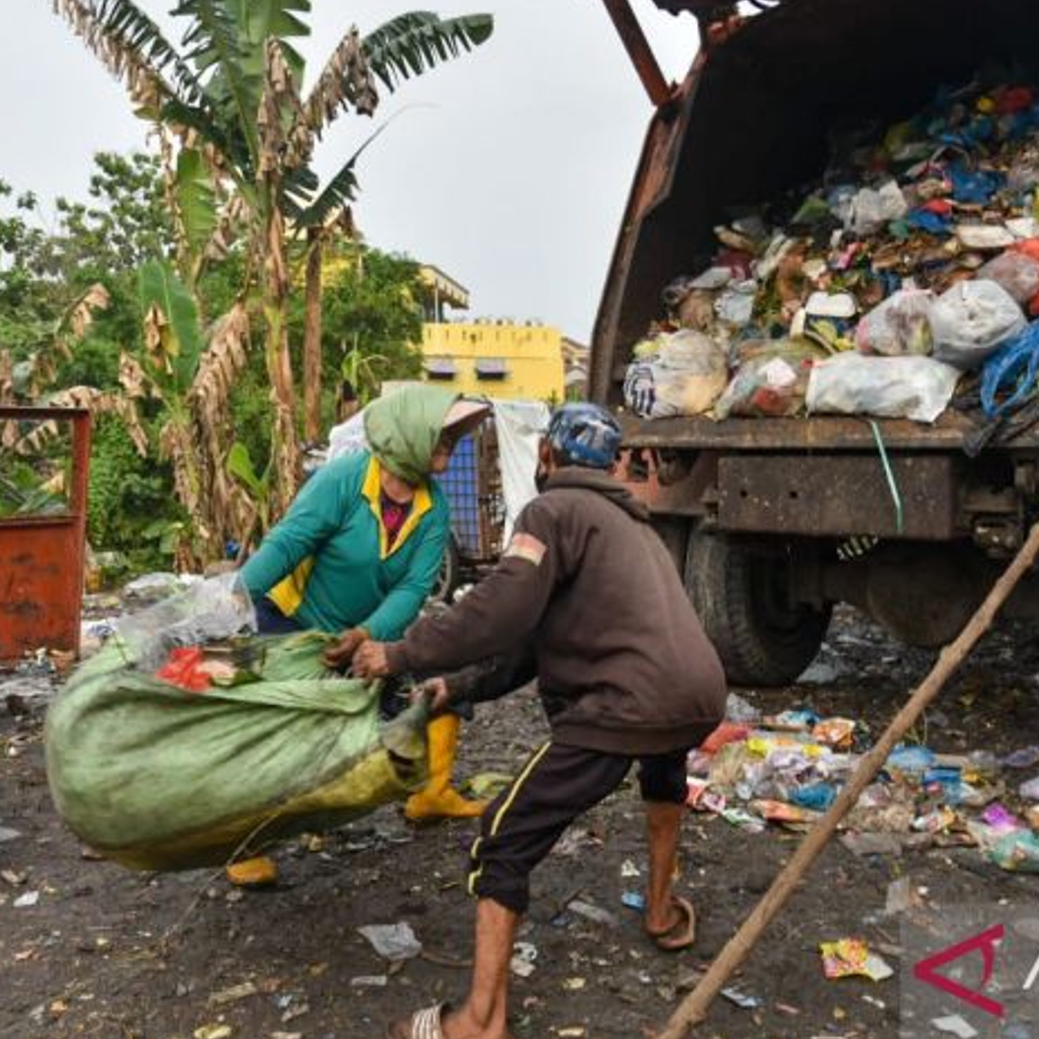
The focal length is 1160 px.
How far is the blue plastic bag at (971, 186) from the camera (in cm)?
452.7
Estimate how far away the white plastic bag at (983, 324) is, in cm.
377.1
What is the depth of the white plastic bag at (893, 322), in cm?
396.9
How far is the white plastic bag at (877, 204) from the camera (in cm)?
454.3
